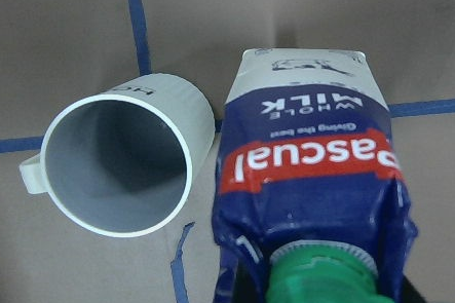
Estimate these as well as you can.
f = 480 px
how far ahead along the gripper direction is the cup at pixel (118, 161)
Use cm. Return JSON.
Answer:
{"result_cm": 18.1}
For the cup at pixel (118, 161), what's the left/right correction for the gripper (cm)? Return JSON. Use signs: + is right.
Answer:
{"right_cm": -12.9}
